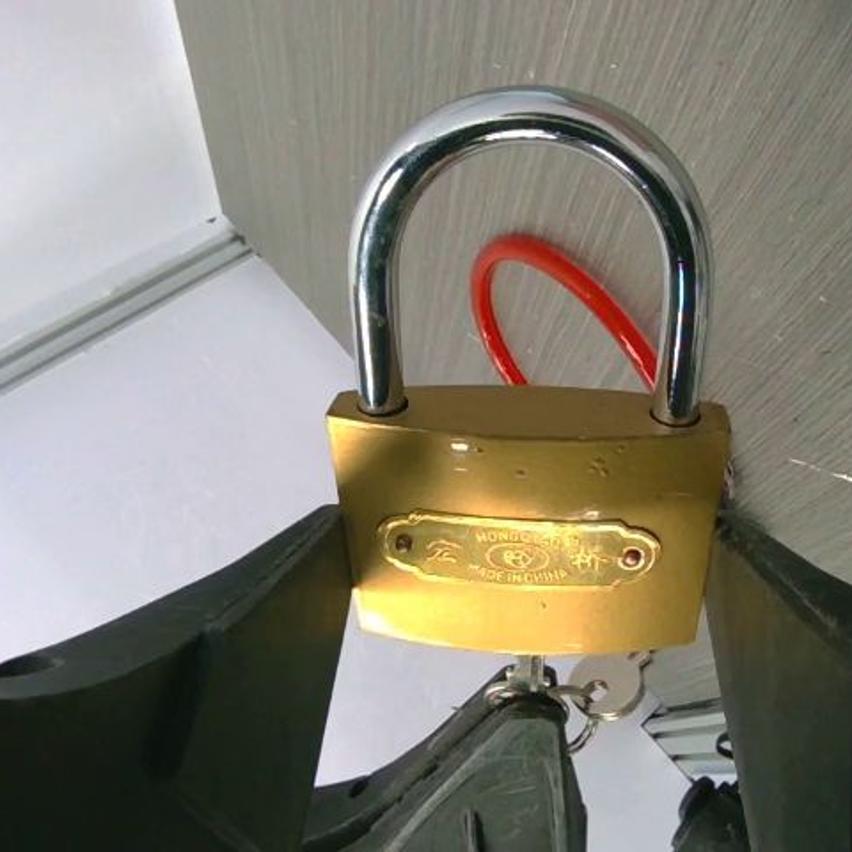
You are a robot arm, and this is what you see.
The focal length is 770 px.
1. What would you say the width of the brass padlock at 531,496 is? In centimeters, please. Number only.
5.4
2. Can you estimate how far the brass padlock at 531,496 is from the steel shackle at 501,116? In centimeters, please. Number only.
5.8
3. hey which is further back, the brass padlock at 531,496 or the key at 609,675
key
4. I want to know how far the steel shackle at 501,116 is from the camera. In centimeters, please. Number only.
10.3
